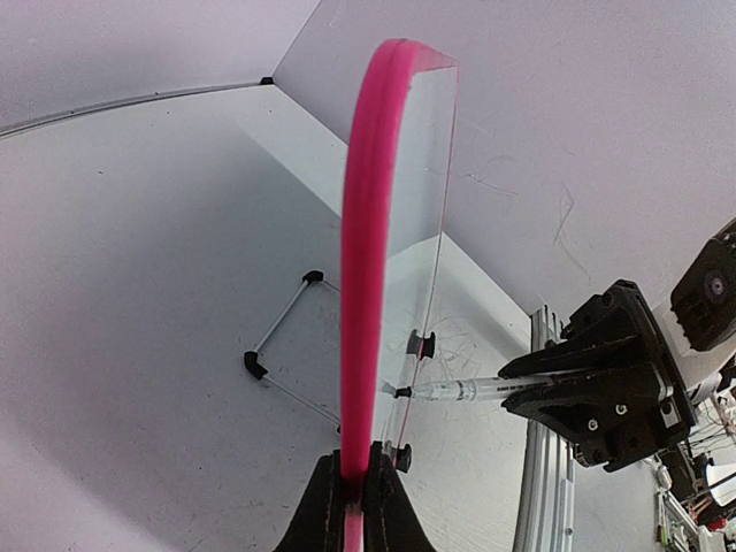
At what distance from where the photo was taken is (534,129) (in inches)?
24.26

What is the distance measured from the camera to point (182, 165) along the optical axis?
424 mm

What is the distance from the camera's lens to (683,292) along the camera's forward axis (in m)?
0.149

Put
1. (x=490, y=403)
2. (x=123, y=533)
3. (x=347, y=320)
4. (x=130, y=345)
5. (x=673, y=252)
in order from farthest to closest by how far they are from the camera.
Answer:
1. (x=673, y=252)
2. (x=490, y=403)
3. (x=130, y=345)
4. (x=123, y=533)
5. (x=347, y=320)

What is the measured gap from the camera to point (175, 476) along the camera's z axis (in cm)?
22.5

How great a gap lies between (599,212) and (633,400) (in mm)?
596

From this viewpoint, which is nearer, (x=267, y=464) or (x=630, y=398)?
(x=630, y=398)

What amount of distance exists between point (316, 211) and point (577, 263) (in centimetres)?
51.4

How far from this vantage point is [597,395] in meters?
0.154

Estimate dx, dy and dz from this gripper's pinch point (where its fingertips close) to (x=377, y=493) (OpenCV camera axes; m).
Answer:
(0.004, -0.005, -0.021)

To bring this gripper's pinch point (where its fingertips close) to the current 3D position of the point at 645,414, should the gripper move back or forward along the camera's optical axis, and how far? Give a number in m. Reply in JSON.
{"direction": "forward", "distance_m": 0.069}

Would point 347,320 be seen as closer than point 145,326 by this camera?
Yes

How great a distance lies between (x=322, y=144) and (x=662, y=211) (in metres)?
0.648

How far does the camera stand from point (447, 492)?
0.348 m

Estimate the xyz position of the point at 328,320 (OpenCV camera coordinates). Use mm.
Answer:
(-31, 54, 412)

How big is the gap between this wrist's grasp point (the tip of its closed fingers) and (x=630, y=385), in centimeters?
14.1

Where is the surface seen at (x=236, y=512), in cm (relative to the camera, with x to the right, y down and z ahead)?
(-8.7, 17.3, 23.3)

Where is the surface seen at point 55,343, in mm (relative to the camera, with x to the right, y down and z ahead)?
(-221, 54, 224)

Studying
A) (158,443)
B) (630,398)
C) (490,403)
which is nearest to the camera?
(630,398)

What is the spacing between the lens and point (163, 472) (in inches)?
8.74

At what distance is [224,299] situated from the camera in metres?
0.348

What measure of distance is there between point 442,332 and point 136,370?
386 millimetres

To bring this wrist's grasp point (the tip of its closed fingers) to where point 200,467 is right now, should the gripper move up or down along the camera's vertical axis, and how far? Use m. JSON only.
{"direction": "down", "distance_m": 0.090}

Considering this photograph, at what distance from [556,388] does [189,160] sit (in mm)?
449

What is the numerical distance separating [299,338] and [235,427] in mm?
118

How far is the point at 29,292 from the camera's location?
0.752 ft

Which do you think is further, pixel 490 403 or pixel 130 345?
pixel 490 403
